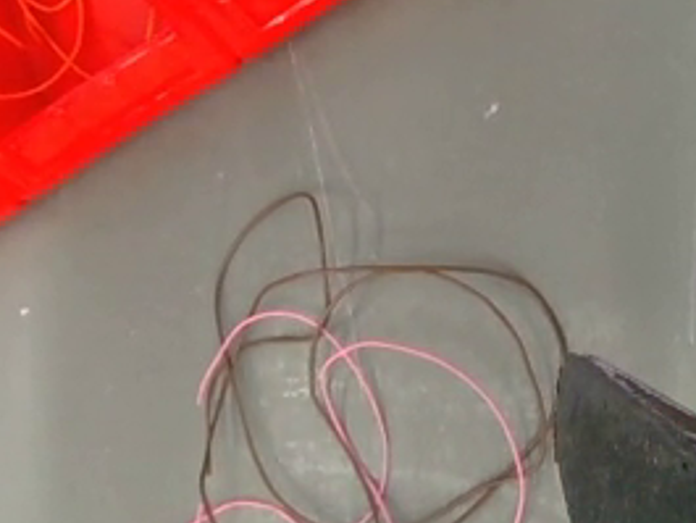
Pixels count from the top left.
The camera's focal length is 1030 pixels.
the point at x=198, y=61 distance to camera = 39 centimeters
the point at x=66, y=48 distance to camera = 46 centimeters
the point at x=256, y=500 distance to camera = 42 centimeters
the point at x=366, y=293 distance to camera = 40 centimeters
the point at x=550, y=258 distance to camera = 37 centimeters
